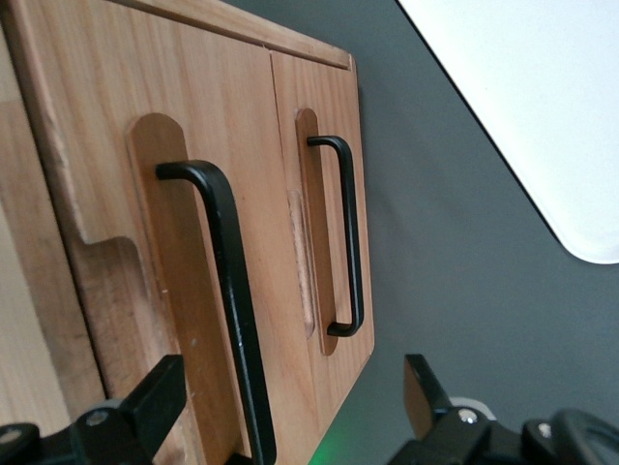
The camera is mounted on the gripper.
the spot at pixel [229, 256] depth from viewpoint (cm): 15.9
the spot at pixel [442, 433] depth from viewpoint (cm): 8.8
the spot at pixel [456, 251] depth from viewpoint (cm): 38.9
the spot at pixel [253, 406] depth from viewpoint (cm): 17.7
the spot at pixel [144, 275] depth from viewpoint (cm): 16.2
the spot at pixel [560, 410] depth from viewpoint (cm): 38.2
